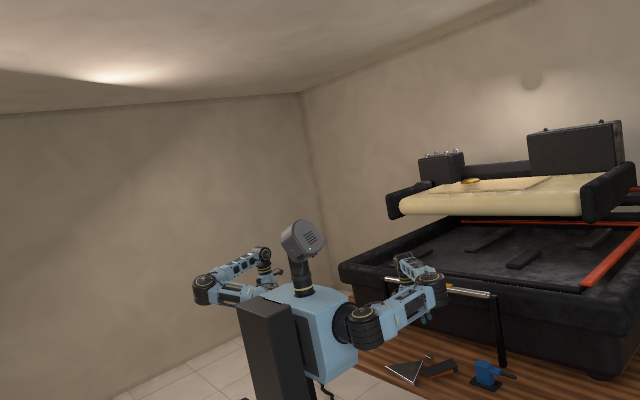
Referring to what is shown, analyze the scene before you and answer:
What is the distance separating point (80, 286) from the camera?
329.7 cm

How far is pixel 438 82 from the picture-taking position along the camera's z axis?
131.19 inches

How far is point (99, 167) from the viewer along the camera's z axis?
340.4 centimetres

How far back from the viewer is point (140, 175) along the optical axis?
360.6 centimetres

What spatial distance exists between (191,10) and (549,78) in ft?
7.481

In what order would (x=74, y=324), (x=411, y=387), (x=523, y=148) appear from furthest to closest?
(x=74, y=324) > (x=523, y=148) > (x=411, y=387)

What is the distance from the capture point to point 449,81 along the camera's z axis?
3.257 meters

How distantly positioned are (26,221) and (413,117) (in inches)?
126.35

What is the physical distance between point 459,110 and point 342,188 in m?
1.640

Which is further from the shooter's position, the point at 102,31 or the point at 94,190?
the point at 94,190

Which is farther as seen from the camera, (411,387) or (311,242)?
(411,387)

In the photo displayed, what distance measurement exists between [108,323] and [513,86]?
3678 millimetres

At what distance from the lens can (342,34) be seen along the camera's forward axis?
8.610ft

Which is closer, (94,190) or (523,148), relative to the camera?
(523,148)

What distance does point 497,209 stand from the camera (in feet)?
6.982

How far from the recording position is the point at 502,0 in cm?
255.0

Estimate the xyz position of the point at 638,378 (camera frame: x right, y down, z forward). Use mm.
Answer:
(1043, 585, 1337)

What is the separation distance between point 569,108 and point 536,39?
1.672 ft

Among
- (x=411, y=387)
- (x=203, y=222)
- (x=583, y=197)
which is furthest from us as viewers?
(x=203, y=222)

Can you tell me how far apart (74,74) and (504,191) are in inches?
99.33

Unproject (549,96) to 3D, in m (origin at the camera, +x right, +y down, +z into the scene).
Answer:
(1.536, -0.693, 2.731)

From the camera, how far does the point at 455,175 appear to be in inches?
112.57

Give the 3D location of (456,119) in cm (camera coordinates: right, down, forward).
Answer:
(109.8, -64.8, 328.4)
